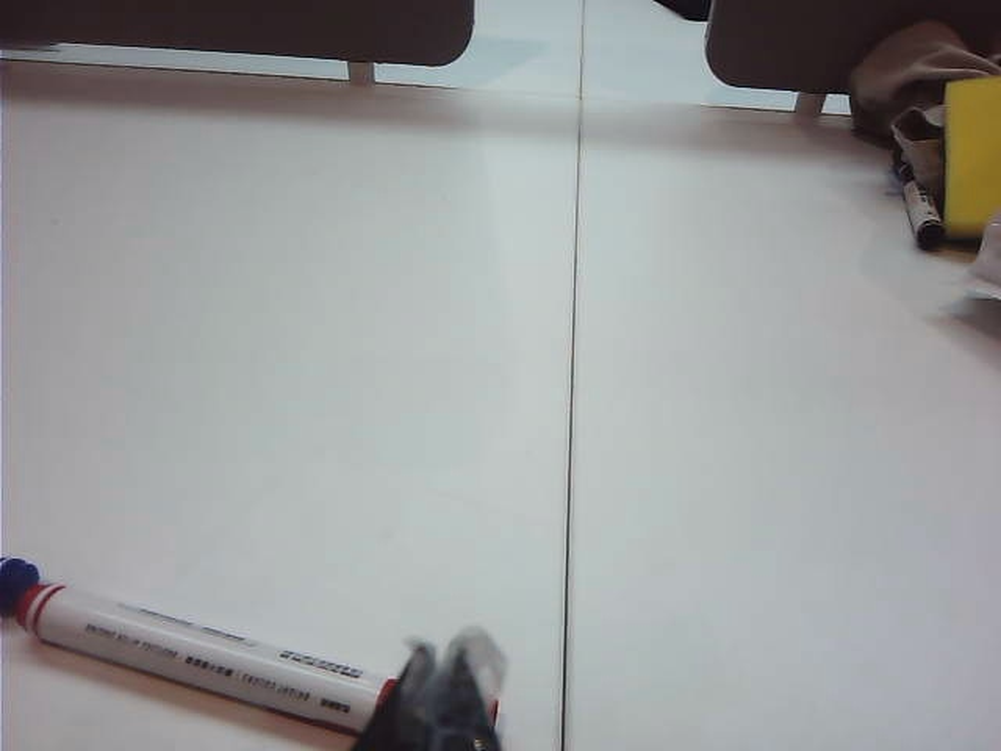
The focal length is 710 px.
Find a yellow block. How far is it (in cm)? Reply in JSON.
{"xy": [975, 97], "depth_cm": 44.8}
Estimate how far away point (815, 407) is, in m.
0.319
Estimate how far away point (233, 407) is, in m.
0.301
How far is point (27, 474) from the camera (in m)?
0.266
